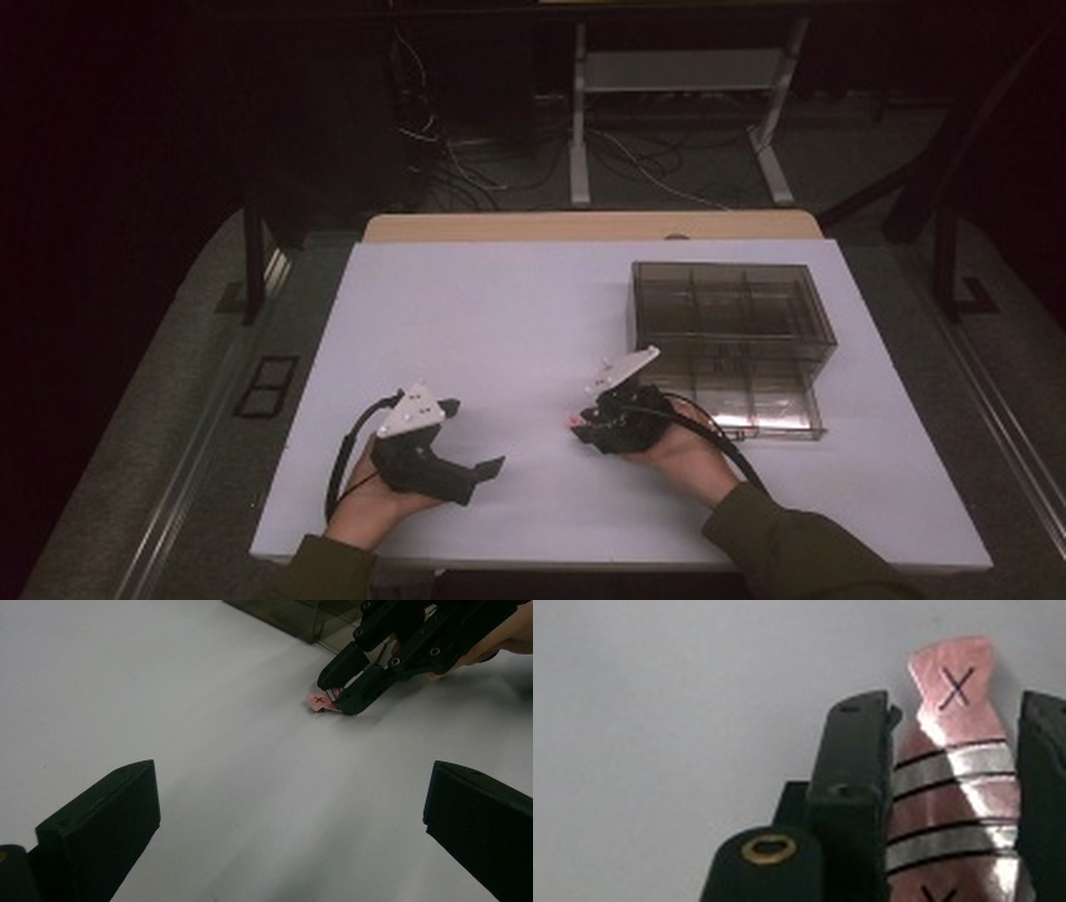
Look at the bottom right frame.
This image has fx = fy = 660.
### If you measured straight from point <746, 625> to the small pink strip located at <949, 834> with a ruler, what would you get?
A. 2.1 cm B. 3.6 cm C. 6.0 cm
C.

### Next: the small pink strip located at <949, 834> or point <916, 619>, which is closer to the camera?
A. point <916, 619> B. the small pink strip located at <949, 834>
B.

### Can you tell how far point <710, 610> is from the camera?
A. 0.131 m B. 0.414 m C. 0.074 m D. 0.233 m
A.

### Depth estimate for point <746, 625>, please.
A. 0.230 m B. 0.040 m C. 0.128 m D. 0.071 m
C.

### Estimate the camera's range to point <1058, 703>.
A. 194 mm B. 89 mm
B.

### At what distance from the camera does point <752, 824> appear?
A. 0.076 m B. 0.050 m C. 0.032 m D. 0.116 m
D.

